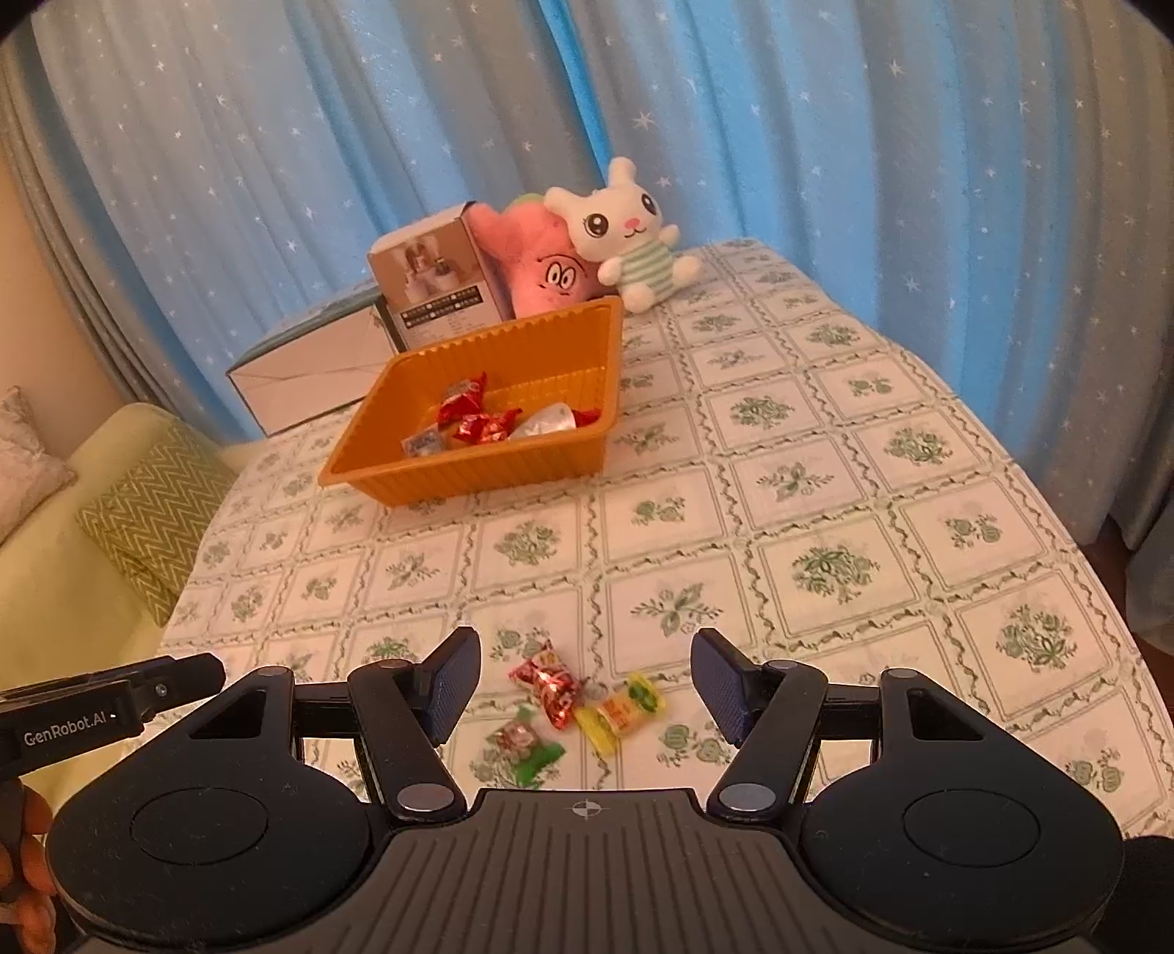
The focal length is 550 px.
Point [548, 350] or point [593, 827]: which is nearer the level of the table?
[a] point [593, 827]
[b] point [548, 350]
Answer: [b]
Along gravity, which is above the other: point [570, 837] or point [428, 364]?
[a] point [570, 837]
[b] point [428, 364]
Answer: [a]
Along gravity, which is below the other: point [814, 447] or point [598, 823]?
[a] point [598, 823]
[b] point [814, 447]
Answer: [b]
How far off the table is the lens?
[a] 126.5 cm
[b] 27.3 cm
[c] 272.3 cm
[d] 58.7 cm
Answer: [b]
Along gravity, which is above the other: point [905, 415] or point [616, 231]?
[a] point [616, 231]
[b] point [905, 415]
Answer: [a]
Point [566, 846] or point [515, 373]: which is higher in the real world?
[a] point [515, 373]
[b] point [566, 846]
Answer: [b]
